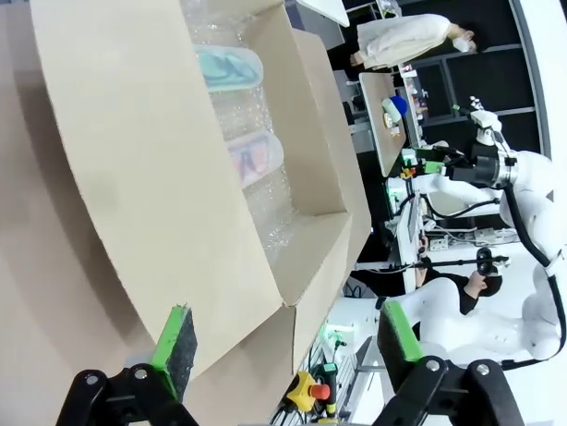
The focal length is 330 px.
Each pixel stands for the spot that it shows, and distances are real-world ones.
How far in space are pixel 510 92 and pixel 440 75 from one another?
1061mm

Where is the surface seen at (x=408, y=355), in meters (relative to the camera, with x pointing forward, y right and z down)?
(0.110, 0.047, 0.053)

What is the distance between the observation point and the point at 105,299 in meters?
0.267

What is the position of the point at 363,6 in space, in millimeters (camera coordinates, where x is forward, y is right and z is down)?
(3964, 1092, -2887)

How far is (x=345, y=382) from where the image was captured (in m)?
1.163

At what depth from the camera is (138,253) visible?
0.230m

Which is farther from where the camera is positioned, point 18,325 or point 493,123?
point 493,123

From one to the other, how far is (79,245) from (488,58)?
16.427 ft

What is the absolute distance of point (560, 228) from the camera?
0.531 metres

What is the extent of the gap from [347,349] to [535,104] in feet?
14.899

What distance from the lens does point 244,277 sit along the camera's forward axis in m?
0.297

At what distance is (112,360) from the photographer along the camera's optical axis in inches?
10.12

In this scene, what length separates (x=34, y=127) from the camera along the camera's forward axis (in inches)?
8.85

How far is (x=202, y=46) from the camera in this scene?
0.383 meters

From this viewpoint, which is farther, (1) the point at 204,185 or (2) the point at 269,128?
(2) the point at 269,128

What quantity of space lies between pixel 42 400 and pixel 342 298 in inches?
37.32

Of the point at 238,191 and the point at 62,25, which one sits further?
the point at 238,191
